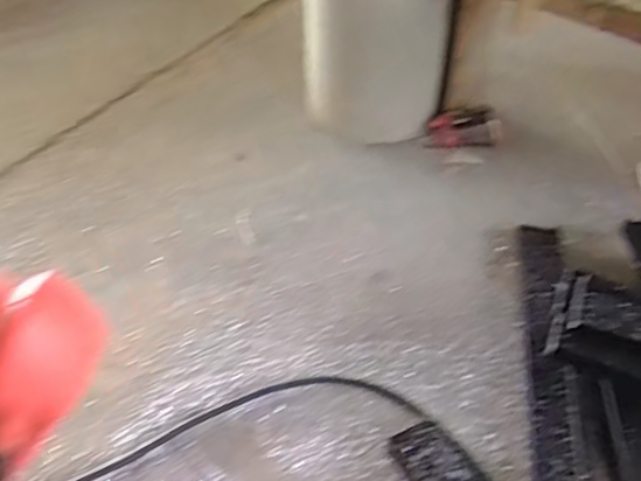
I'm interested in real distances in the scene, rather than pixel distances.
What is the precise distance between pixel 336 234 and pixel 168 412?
260 mm

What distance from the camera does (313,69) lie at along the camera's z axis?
2.753 feet

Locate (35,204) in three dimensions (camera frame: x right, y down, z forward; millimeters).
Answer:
(-318, -40, 779)

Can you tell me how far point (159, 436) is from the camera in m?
0.61

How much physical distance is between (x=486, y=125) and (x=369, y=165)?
0.17 m

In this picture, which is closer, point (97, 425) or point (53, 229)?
point (97, 425)

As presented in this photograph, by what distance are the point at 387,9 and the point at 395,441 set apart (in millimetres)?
456

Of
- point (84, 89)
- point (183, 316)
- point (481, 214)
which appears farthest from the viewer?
point (84, 89)

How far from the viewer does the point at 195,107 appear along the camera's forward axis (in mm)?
920

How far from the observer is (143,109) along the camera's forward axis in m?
0.92

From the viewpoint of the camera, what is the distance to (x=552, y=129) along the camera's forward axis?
0.88 m

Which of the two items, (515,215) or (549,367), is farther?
(515,215)

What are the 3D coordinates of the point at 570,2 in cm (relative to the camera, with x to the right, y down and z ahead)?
(35.7, -33.9, 95.9)

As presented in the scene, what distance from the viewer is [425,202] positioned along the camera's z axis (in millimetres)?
782

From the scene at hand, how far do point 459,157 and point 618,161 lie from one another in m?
0.20

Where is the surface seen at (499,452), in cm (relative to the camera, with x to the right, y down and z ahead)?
(15.4, 18.2, 60.1)

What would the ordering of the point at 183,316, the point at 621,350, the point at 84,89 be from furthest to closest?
the point at 84,89, the point at 183,316, the point at 621,350

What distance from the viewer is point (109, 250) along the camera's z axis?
734mm

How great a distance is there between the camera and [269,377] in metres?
0.65

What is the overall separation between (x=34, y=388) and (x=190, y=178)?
0.68 meters

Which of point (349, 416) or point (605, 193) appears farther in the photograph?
point (605, 193)

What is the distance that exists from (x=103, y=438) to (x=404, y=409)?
0.26m

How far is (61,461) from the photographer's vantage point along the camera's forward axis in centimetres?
59.0
